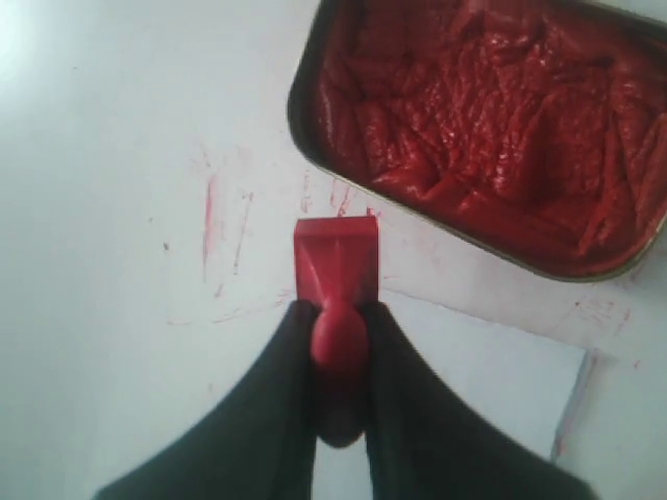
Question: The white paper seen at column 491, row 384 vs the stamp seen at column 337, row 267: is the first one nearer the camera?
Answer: nope

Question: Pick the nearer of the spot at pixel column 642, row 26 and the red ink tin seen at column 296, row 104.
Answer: spot at pixel column 642, row 26

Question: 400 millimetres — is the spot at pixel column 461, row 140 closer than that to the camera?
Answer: yep

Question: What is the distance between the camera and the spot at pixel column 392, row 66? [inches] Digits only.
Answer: 7.3

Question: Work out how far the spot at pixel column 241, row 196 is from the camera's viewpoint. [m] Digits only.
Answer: 0.222

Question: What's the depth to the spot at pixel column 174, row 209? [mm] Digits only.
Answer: 236

